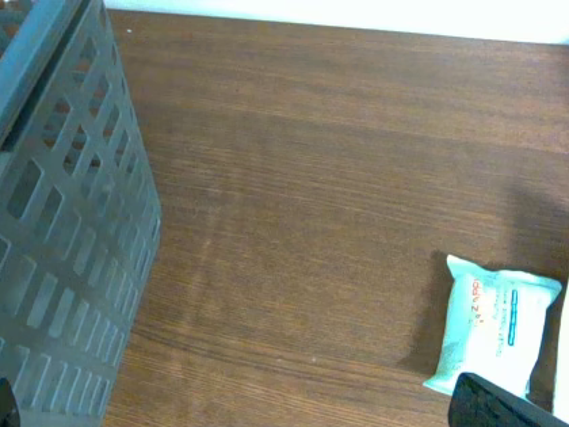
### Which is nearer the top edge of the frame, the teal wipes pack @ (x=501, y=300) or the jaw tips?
the teal wipes pack @ (x=501, y=300)

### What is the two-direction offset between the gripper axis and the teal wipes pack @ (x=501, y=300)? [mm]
205 millimeters to the right and 115 millimeters down

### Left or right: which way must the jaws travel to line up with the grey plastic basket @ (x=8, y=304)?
left

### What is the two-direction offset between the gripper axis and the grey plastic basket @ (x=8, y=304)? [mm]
93 millimeters to the left and 28 millimeters down

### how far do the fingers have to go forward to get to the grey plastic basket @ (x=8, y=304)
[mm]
79 millimeters

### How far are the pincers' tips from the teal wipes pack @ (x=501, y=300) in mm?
318 millimeters

